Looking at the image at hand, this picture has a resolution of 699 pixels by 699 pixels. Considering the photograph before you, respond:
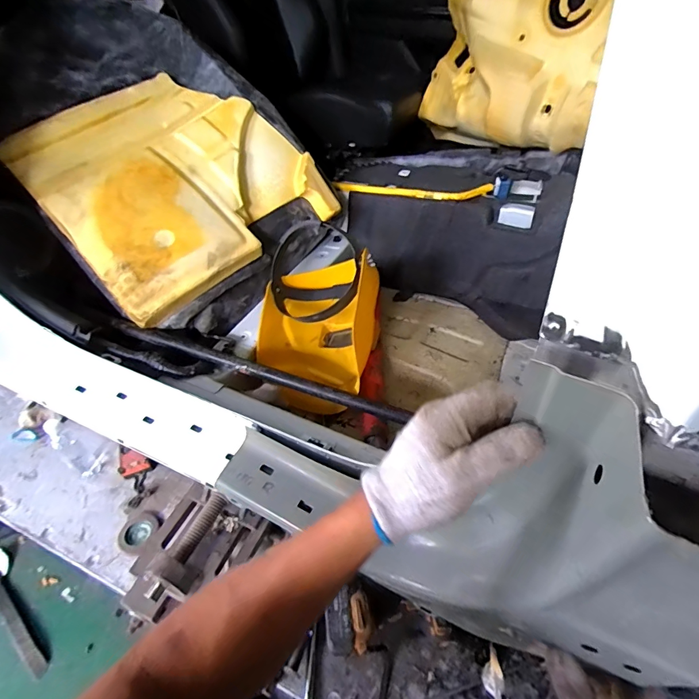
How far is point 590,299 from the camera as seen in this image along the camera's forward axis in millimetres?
262

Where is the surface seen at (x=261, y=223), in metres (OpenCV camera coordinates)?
(-0.189, -0.270, 0.882)

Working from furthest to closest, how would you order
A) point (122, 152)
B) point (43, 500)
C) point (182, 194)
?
1. point (43, 500)
2. point (122, 152)
3. point (182, 194)

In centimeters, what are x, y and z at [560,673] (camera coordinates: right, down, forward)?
(17.6, 27.1, 34.3)

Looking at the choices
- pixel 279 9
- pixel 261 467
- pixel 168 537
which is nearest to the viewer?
pixel 261 467

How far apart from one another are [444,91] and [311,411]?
1.044 metres

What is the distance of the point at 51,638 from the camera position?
1.398 metres

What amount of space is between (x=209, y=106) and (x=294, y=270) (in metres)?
0.391

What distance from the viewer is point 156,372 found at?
0.692m

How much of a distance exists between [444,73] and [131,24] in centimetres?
80.7

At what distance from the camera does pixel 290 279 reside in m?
0.874

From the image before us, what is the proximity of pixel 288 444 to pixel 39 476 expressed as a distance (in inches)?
37.98

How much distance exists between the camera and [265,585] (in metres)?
0.308

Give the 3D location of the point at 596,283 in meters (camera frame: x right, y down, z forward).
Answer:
(0.154, -0.041, 0.255)

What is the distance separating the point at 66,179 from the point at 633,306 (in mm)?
1019

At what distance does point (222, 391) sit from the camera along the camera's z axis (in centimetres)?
67.1

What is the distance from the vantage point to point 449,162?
110.2 centimetres

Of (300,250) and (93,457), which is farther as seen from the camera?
(93,457)

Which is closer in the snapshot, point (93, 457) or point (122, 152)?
point (122, 152)

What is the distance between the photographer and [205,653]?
11.80 inches

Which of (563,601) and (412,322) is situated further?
(412,322)

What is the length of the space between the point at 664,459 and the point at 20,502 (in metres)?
1.408

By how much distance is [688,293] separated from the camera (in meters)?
0.234
